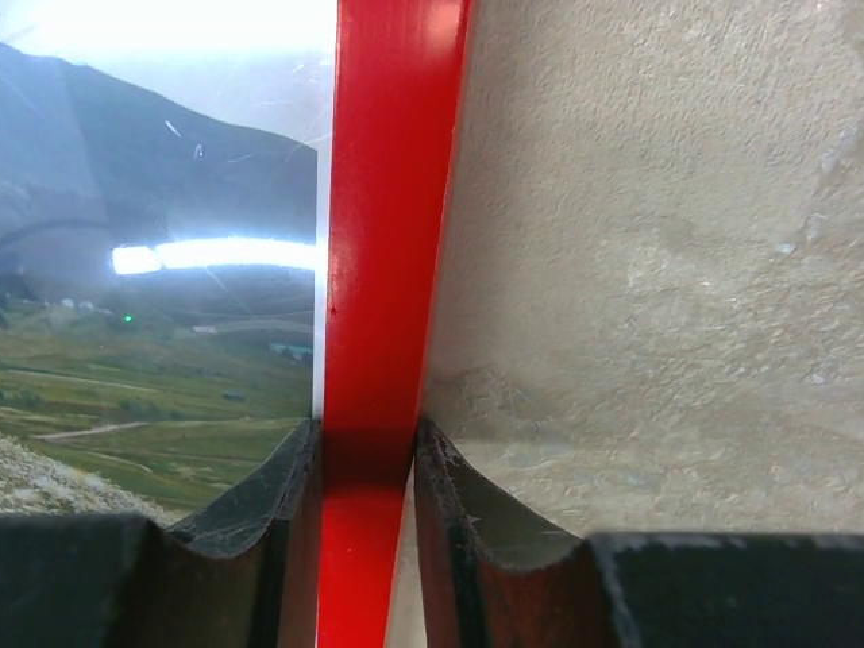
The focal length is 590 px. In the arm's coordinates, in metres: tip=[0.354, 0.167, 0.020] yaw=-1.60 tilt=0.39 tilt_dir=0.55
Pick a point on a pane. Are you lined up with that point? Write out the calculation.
Pane: at (64, 155)
Spot straight below the gripper: (372, 435)
Error right in the image ≈ -0.072 m
Error up in the image ≈ 0.066 m
Image right, in the arm's axes = (cos(yaw), sin(yaw)) = (cos(-1.60), sin(-1.60)) = (-0.029, -1.000)
Image up, in the arm's axes = (-sin(yaw), cos(yaw)) = (1.000, -0.029)
Move = error right · image right + error up · image up = -0.072 · (-0.029, -1.000) + 0.066 · (1.000, -0.029) = (0.068, 0.070) m
New position = tip + move = (0.354, 0.167) + (0.068, 0.070) = (0.422, 0.237) m
Distance to move = √(0.068² + 0.070²) = 0.098 m
Lined up (within 0.02 m)? 0.098 ≥ 0.02, so no
